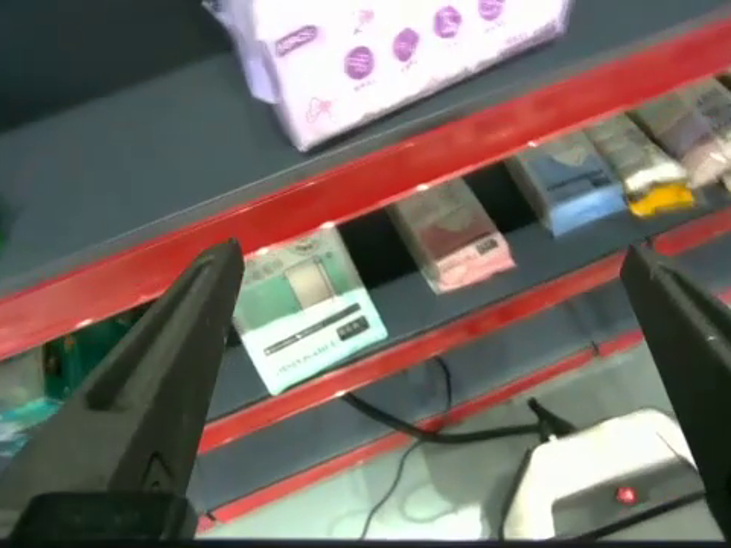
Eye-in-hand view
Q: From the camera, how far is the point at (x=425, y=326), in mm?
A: 683 millimeters
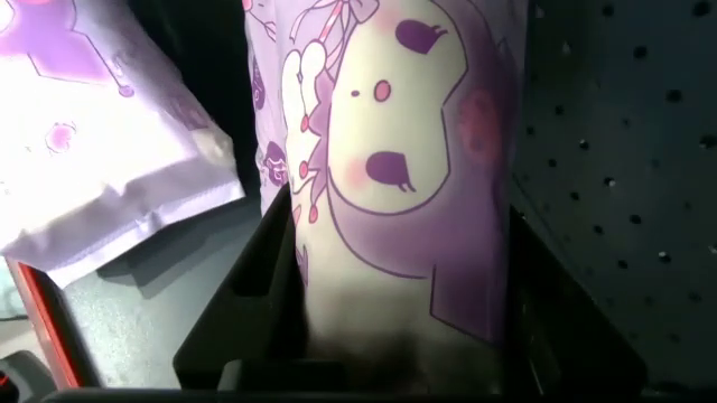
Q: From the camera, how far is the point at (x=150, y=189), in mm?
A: 170 millimeters
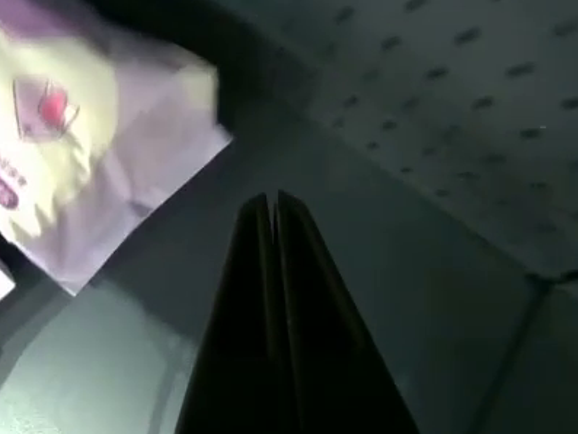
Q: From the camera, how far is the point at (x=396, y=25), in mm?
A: 214 millimeters
